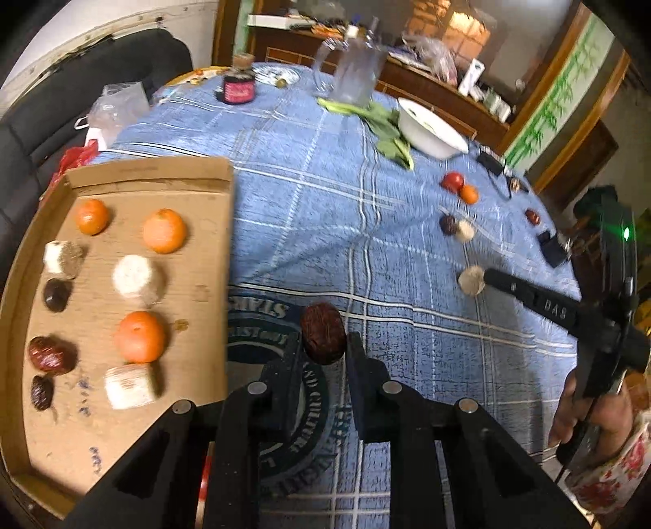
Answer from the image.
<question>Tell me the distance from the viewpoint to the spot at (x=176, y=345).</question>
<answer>I'd estimate 14.5 cm.</answer>
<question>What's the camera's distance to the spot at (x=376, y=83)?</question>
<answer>Approximately 35.1 cm.</answer>
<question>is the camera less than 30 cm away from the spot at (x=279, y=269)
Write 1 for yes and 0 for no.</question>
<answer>1</answer>
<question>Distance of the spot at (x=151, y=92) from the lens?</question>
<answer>Estimated at 62.3 cm.</answer>
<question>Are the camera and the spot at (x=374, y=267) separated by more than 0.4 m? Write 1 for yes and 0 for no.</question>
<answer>0</answer>
